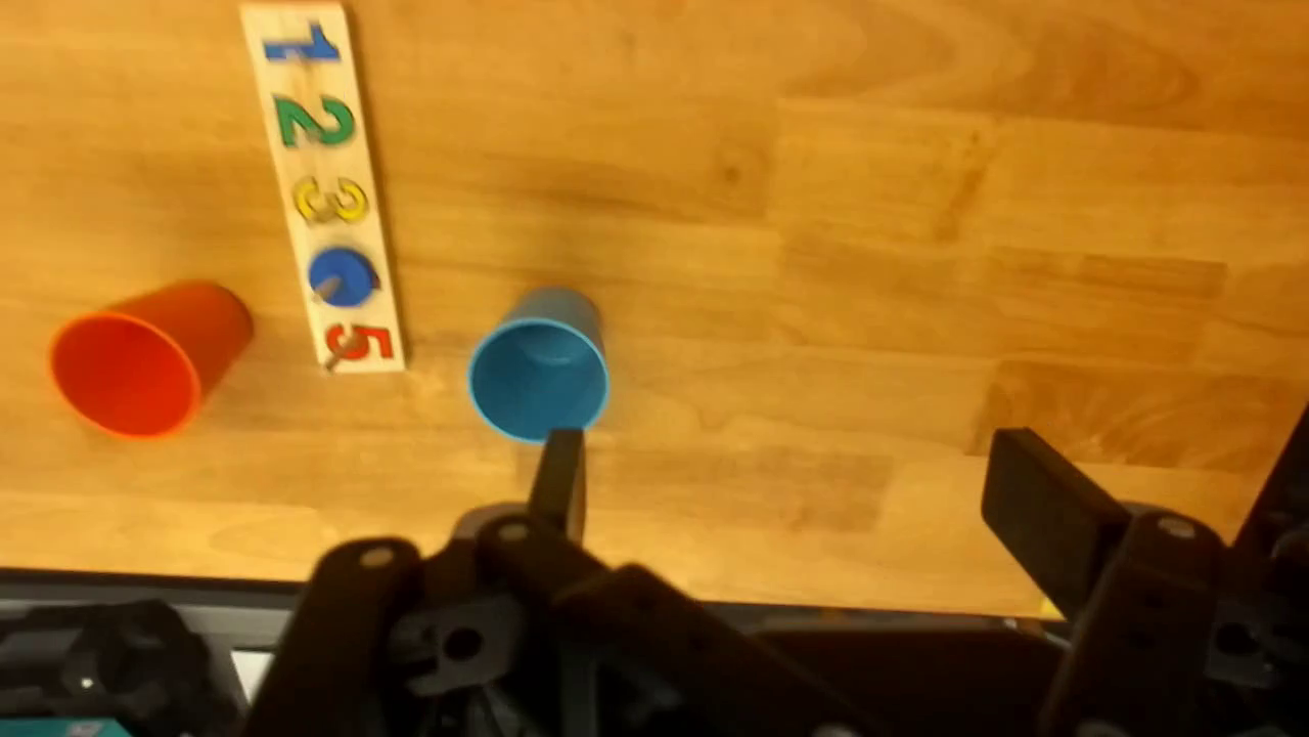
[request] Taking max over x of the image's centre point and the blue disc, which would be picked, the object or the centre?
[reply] The centre
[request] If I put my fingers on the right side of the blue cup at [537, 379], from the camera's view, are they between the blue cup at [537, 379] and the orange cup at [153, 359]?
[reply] No
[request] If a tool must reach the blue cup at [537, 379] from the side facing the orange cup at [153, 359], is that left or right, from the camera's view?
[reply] Left
